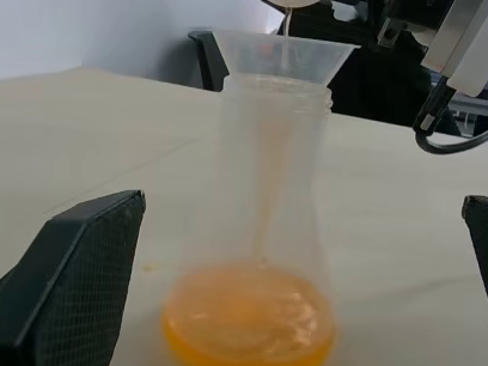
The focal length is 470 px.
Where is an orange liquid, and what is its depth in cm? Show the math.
Location: (276, 346)
Edges: (163, 325), (334, 325)
Size in pixels = 334 − 163 = 171 px
True size ≈ 8.8 cm
Distance = focal length × true size / size in pixels = 470 × 8.8 / 171 = 24.2 cm
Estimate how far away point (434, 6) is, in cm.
19.6
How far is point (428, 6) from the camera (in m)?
0.20
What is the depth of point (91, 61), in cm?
82.9
